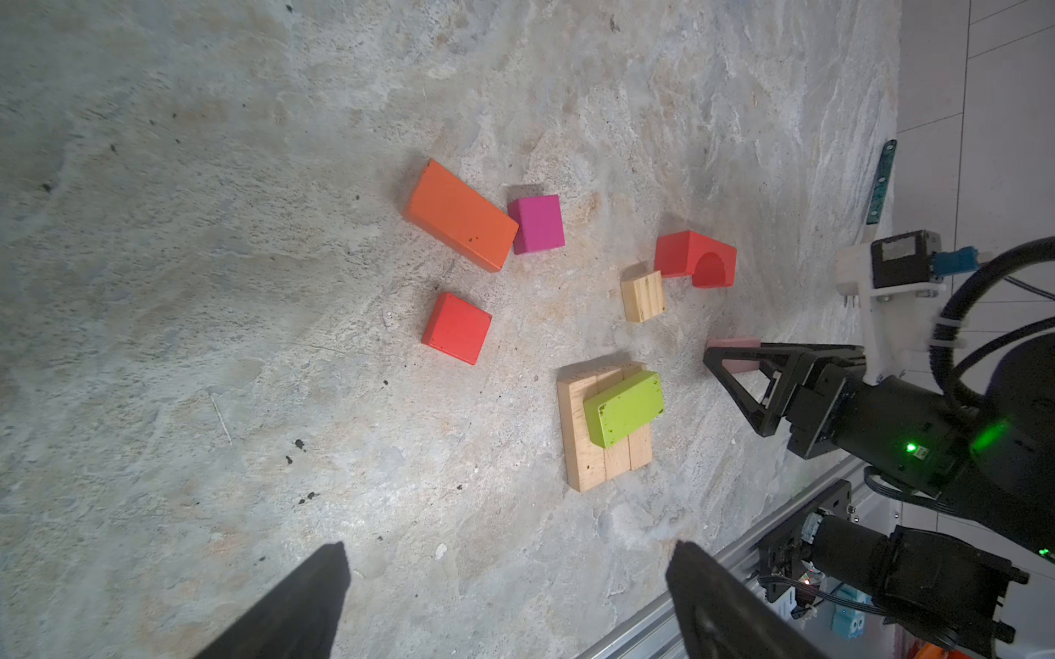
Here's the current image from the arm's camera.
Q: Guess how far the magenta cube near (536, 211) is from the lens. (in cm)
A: Depth: 22.3 cm.
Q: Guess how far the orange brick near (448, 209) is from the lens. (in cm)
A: Depth: 19.7 cm.
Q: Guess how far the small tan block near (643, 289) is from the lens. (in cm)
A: Depth: 27.4 cm.
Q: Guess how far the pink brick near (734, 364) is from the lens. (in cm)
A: Depth: 32.8 cm.
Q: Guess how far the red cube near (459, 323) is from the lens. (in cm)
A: Depth: 20.5 cm.
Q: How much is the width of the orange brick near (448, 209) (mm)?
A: It measures about 32 mm.
